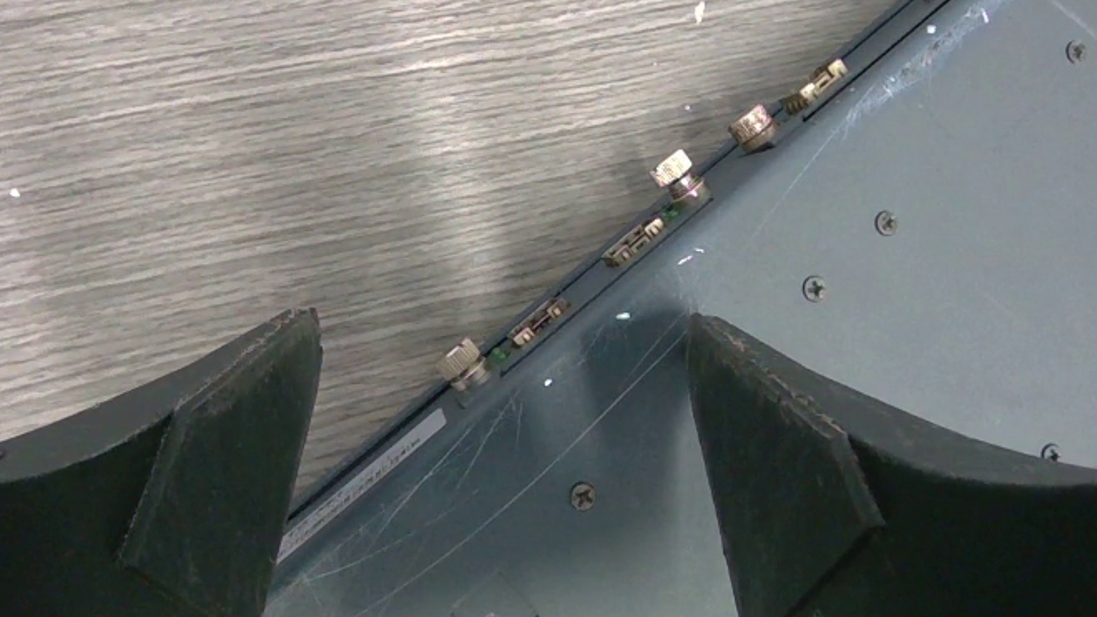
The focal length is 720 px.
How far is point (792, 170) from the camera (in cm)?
16.2
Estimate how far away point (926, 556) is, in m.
0.06
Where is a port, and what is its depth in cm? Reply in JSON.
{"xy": [555, 306], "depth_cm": 16.7}
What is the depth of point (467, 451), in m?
0.15
